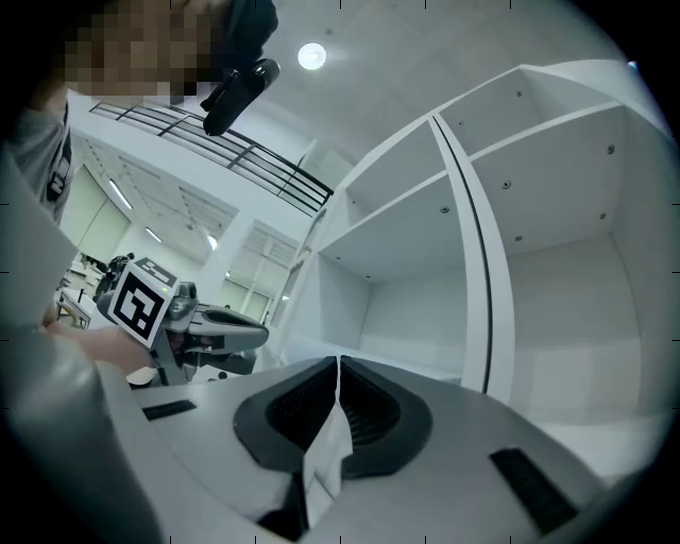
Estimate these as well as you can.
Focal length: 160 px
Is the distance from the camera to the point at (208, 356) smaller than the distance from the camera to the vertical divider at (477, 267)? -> No.
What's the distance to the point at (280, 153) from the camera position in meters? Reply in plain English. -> Looking through the camera, the point at (280, 153) is about 2.40 metres away.
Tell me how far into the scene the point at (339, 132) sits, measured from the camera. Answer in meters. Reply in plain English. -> The point at (339, 132) sits 2.61 metres from the camera.
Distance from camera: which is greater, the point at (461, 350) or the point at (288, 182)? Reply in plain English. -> For the point at (461, 350) versus the point at (288, 182), the deeper object is the point at (288, 182).
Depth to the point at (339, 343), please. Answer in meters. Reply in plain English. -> From the viewpoint of this photo, the point at (339, 343) is 0.47 metres away.
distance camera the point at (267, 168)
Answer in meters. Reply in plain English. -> The z-distance from the camera to the point at (267, 168) is 2.09 metres.
